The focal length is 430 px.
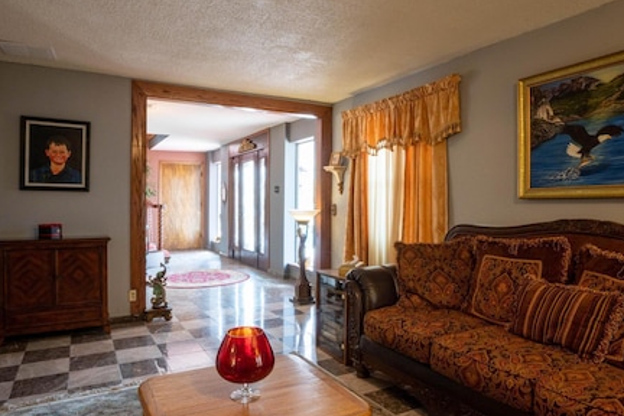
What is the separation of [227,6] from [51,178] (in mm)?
2546

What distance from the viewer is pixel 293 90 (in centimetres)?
478

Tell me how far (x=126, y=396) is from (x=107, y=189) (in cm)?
229

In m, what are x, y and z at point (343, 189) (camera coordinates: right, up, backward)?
(0.38, 0.22, -5.16)

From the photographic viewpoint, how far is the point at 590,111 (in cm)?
261

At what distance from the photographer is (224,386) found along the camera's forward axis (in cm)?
174

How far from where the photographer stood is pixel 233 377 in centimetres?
155

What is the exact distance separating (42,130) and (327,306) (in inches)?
120

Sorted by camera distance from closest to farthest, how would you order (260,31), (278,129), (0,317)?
1. (260,31)
2. (0,317)
3. (278,129)

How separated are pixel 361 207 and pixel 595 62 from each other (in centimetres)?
257

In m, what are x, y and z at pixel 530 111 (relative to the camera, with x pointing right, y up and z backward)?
(1.54, 0.68, -2.97)

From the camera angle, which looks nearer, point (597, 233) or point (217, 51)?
point (597, 233)

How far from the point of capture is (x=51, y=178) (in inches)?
163

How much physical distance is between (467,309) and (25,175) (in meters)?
3.94

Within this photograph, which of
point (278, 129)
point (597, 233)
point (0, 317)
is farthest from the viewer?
point (278, 129)

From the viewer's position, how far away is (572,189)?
8.88 feet

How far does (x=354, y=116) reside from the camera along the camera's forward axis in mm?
4764

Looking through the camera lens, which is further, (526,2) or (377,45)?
(377,45)

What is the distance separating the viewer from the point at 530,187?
117 inches

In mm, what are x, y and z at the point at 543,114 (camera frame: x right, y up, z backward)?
(1590, 637, -2886)

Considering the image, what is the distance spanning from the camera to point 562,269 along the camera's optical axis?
8.04 feet

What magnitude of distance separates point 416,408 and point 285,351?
129 cm

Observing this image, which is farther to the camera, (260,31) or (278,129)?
(278,129)
